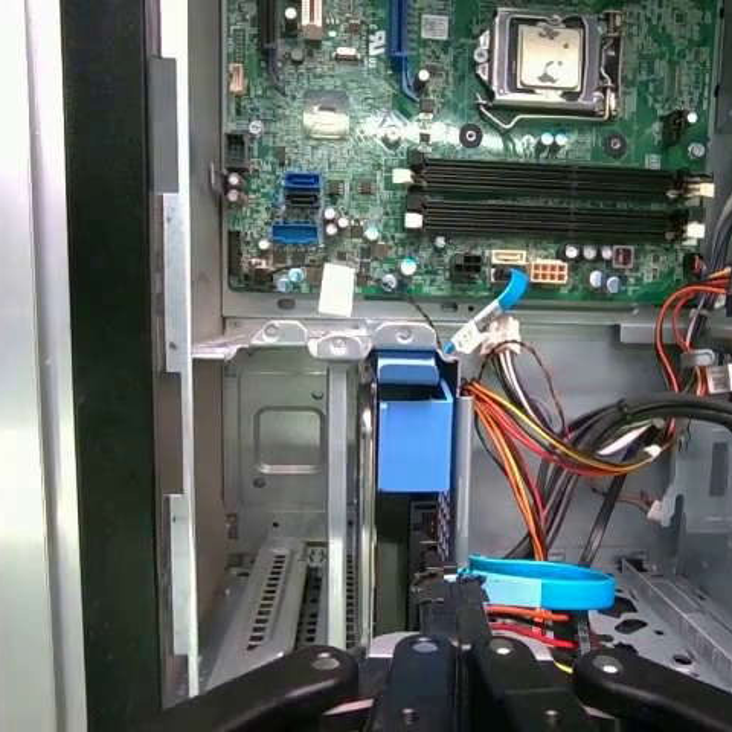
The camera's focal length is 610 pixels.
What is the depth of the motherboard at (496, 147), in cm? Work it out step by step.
Real size ≈ 24.6 cm
Edge pixels: (226, 142), (707, 152)
Size in pixels = sqrt((707 - 226)^2 + (152 - 142)^2) = 481 px
Depth = focal length * real size / size in pixels = 610 * 24.6 / 481 = 31.2 cm
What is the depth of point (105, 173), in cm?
14.2
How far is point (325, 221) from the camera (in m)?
0.300
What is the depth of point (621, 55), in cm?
30.5
